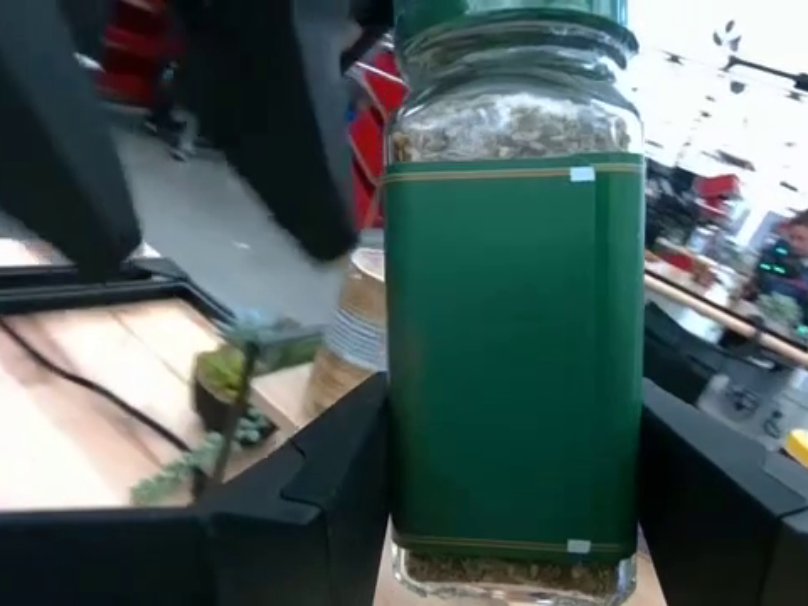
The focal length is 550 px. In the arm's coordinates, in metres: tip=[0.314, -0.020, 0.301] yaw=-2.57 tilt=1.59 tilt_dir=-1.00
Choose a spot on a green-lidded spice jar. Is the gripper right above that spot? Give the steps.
Green-lidded spice jar: pixel (517, 303)
Spot straight below the gripper: (511, 398)
Gap right in the image ≈ -0.010 m
Gap up in the image ≈ -0.019 m, after correcting for the viewing angle (in raw pixels, the point is above the landing spot)
Image right, in the arm's axes = (cos(yaw), sin(yaw)) = (cos(-2.57), sin(-2.57)) = (-0.841, -0.541)
Image up, in the arm's axes = (-sin(yaw), cos(yaw)) = (0.541, -0.841)
Move = gap right * image right + gap up * image up = -0.010 * (-0.841, -0.541) + (-0.019) * (0.541, -0.841) = (-0.002, 0.021) m
Target = tip + move = (0.314, -0.020) + (-0.002, 0.021) = (0.312, 0.001) m
Distance to move = sqrt((-0.002)^2 + 0.021^2) = 0.021 m
Lined up (within 0.02 m)? 0.021 >= 0.02, so no
